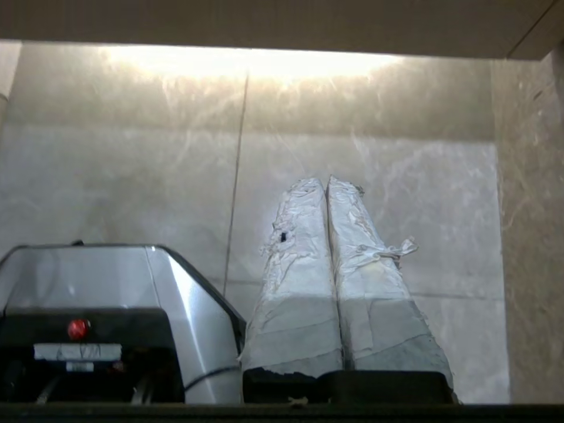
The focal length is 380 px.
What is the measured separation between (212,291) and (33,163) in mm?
591

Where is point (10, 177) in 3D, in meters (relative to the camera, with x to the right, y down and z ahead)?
(-0.610, -0.077, 0.858)

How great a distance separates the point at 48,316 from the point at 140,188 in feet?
1.141

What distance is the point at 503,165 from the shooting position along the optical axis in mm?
762

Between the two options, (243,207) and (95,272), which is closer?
(95,272)

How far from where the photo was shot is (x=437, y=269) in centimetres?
75.2

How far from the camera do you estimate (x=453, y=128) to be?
0.821 metres

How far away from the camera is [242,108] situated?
0.861 m

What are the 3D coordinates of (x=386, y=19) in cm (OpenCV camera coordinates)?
(16.0, -29.5, 57.6)

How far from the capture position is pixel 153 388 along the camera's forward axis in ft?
1.859

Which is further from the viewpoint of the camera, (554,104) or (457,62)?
(457,62)

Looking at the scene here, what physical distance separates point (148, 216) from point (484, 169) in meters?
0.722

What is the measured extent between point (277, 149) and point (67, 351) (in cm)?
53.1

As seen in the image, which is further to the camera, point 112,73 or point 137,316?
point 112,73

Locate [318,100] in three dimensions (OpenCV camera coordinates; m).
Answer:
(0.081, -0.250, 0.852)

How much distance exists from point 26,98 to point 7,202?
25.2cm

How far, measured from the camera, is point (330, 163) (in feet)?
2.680

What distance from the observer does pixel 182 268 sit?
22.28 inches

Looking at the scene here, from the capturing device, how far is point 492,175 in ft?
2.581

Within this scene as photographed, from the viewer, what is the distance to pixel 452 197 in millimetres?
784

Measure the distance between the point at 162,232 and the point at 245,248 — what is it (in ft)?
0.593
